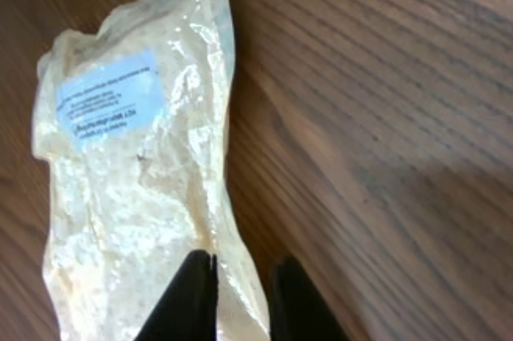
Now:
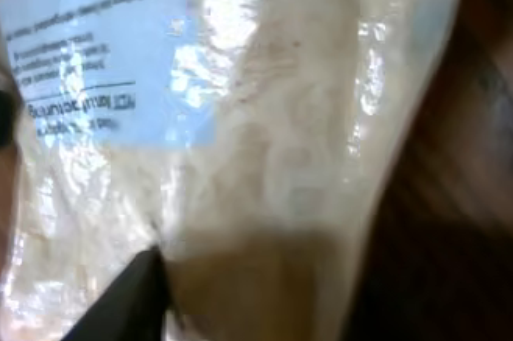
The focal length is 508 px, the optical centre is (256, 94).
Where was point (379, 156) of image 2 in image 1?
[222, 124]
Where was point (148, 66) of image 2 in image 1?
[142, 97]
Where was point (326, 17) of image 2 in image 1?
[198, 76]
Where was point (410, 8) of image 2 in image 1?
[226, 71]
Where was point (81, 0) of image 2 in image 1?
[106, 79]
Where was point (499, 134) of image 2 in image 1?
[268, 115]
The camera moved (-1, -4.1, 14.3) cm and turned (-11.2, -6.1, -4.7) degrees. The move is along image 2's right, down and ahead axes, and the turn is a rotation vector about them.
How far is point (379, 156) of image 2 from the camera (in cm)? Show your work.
Match in image 1: (222, 124)
Lens distortion: small
With the camera's turn undone = (222, 124) rotated by (11.2, 6.1, 4.7) degrees = (278, 24)
Disparity in y = 24 - 156 = -132 px
Pixels from centre = 24 - 94 = -70 px
Depth = (focal length × move down - pixels from centre × move ahead) / disparity = (508 × (-4.1) - (-70) × 14.3) / (-132) = (-2082.8 - (-1001)) / (-132) = -1081.8 / (-132) = 8.2 cm
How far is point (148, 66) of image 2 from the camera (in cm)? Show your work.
Match in image 1: (142, 97)
Lens distortion: small
With the camera's turn undone = (142, 97) rotated by (11.2, 6.1, 4.7) degrees = (200, -10)
Disparity in y = -10 - 66 = -76 px
Pixels from centre = -10 - 94 = -104 px
Depth = (focal length × move down - pixels from centre × move ahead) / disparity = (508 × (-4.1) - (-104) × 14.3) / (-76) = (-2082.8 - (-1487.2)) / (-76) = -595.6 / (-76) = 7.8 cm
